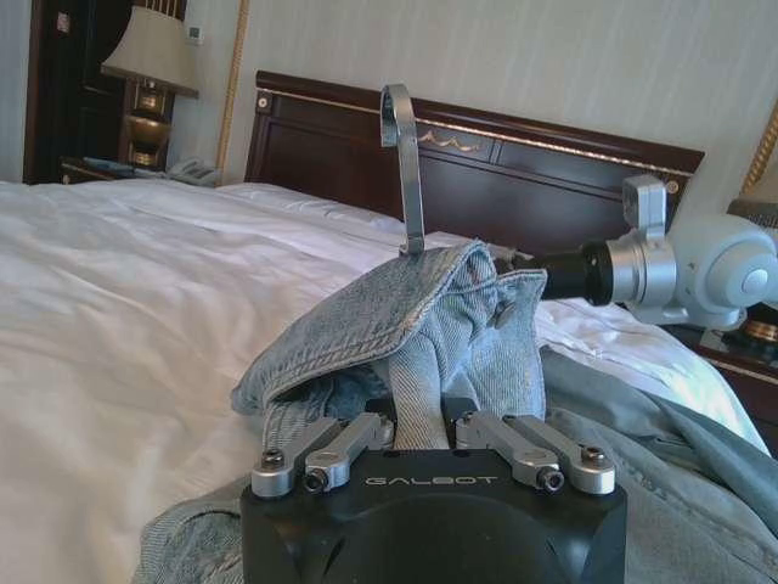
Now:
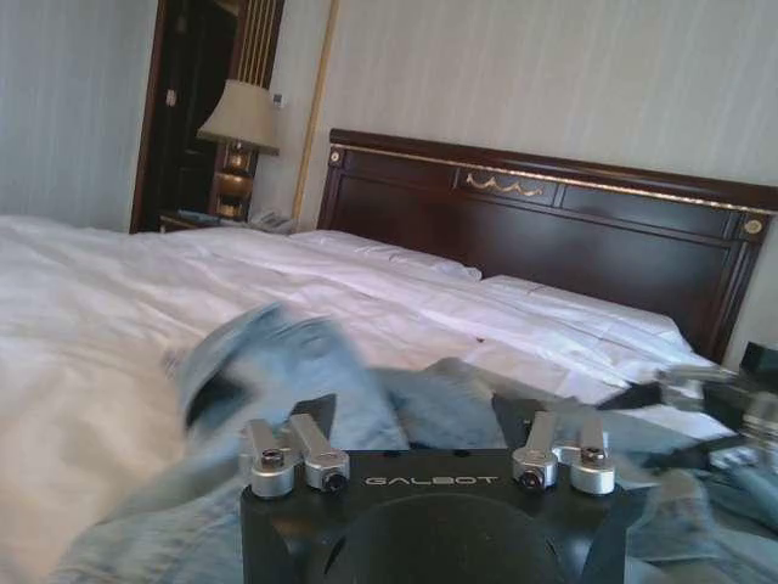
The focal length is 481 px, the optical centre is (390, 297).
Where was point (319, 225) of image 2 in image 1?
[246, 177]
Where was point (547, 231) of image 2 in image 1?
[483, 188]
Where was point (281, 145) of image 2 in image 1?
[200, 86]
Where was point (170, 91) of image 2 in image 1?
[62, 15]
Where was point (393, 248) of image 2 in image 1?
[327, 203]
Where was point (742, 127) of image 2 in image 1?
[666, 90]
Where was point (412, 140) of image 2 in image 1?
[346, 88]
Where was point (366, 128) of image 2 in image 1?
[296, 72]
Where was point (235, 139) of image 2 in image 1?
[146, 77]
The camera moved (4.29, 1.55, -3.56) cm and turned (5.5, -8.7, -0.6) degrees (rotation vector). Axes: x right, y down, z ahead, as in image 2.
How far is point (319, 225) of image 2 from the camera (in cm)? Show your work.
Same point in image 1: (246, 177)
Lens distortion: small
With the camera's turn undone = (246, 177) rotated by (-5.5, 8.7, 0.6) degrees = (326, 227)
Shift in x = 326 - 319 = 7 px, too small to triangulate
Depth by eye ≈ 257.0 cm
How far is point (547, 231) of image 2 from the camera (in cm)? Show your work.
Same point in image 1: (483, 188)
Lens distortion: small
With the camera's turn undone = (483, 188) rotated by (-5.5, 8.7, 0.6) degrees = (560, 234)
Shift in x = 560 - 547 = 13 px
Pixels from centre = 560 - 390 = 170 px
Depth = (focal length × move right - pixels from centre × move ahead) / shift = (481 × 4.29 - 170 × (-3.56)) / 13 = (2063.49 - (-605.2)) / 13 = 2668.69 / 13 = 205.3 cm
